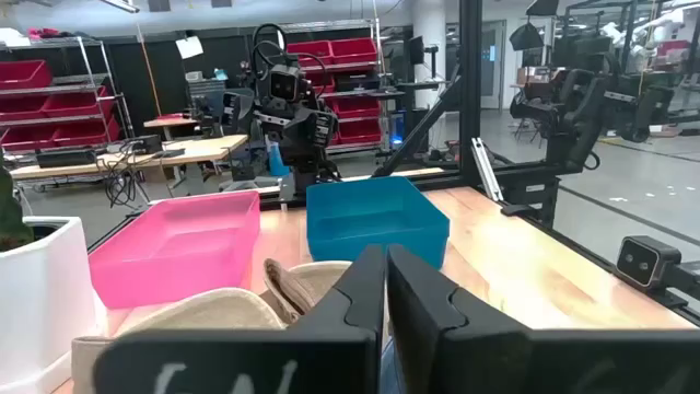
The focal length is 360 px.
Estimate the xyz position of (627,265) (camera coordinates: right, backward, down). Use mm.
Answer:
(327, -418, 78)

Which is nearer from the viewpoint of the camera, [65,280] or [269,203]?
[65,280]

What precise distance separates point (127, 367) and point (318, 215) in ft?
2.147

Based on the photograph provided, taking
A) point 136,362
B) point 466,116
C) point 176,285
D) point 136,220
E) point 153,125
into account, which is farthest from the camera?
point 153,125

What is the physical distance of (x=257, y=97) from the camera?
0.616 metres

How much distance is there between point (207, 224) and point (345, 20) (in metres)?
4.866

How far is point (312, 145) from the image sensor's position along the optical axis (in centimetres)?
61.5

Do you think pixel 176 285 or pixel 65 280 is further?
pixel 176 285

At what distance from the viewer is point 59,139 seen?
14.502 feet

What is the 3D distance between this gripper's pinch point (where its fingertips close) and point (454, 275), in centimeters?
38.9

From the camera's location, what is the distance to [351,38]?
15.810 feet

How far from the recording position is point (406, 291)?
0.079 metres

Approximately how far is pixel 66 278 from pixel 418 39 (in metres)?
4.881

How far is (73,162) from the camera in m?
1.954

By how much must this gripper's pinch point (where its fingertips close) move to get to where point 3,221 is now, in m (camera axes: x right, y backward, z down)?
(-0.326, -0.208, 0.001)

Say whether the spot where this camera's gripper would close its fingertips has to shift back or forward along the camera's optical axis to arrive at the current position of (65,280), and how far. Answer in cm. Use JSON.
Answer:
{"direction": "forward", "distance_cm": 22.4}

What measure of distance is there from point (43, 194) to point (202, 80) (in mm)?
2300

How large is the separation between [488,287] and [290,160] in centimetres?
46.7

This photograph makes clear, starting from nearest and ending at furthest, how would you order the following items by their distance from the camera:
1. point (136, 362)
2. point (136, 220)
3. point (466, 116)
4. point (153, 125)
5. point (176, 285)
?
point (136, 362), point (176, 285), point (136, 220), point (466, 116), point (153, 125)

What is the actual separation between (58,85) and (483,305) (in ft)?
19.059

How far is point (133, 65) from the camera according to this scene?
4584mm

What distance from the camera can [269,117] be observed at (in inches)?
23.06

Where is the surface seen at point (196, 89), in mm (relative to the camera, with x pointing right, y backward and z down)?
(-2135, -4803, -1511)

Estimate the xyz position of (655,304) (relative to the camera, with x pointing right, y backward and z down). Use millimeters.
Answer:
(331, -383, 114)

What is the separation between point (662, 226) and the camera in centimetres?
244.6

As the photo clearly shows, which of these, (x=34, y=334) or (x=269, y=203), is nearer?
(x=34, y=334)

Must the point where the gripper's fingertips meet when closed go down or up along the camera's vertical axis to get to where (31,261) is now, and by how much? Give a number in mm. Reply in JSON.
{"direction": "down", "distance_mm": 34}
